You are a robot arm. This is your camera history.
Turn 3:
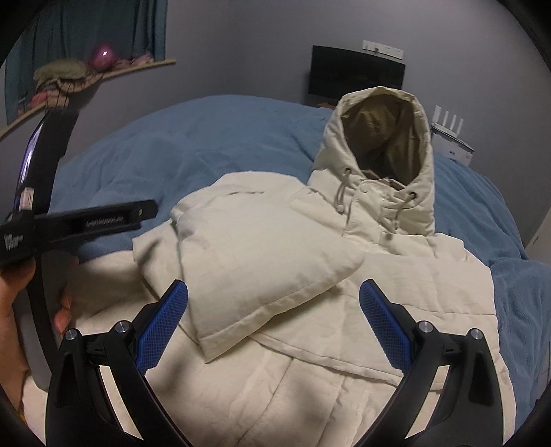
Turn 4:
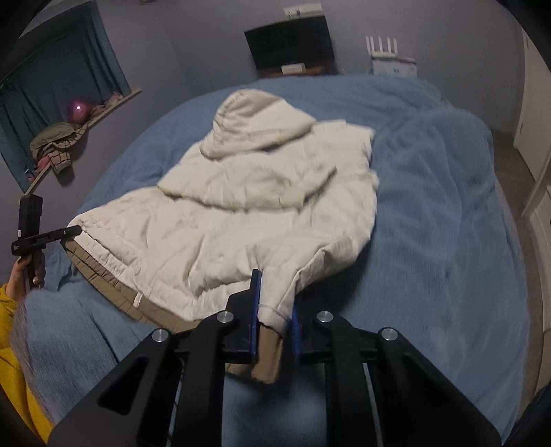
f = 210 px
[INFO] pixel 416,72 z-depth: 1052 mm
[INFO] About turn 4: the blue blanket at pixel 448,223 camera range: 205 mm
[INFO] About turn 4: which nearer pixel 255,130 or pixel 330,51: pixel 255,130
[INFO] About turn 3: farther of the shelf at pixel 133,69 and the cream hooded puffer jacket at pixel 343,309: the shelf
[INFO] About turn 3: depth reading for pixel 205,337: 139 mm
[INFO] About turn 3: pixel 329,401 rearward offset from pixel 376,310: 59 mm
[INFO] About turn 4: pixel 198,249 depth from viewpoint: 300 mm
